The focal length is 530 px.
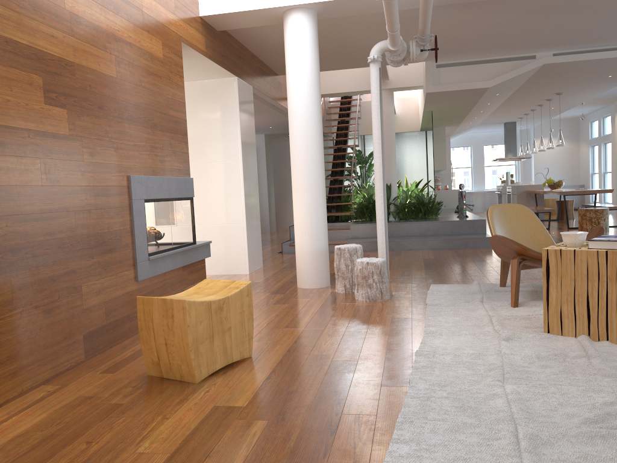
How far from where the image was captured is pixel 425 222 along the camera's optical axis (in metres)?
8.37

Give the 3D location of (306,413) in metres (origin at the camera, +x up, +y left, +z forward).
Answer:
(-0.76, 0.01, 2.23)

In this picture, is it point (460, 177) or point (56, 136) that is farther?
point (460, 177)

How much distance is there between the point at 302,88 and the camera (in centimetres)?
498

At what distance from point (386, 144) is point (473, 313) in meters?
5.61

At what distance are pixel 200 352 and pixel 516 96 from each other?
9.20m

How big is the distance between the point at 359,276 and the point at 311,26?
2.37 meters

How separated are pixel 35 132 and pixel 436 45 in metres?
3.76

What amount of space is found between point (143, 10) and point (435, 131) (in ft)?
30.9

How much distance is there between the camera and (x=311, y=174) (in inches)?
199

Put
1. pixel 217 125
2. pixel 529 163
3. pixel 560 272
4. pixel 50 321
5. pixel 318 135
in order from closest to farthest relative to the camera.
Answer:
pixel 50 321, pixel 560 272, pixel 318 135, pixel 217 125, pixel 529 163

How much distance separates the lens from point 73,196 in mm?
3057

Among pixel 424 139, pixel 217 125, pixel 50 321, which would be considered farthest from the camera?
pixel 424 139

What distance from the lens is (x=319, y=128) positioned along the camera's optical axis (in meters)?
5.08

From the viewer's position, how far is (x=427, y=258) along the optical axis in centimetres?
679

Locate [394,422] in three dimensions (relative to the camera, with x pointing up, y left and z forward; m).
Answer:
(-0.75, -0.34, 2.10)

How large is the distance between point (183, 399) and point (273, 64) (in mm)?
5838

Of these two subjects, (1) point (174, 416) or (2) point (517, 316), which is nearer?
(1) point (174, 416)

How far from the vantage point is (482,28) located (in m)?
6.17

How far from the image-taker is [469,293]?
4.47 meters

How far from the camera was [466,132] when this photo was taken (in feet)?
52.1

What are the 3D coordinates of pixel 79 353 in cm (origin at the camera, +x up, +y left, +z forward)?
(-70, 131, 306)

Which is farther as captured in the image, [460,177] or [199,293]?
[460,177]
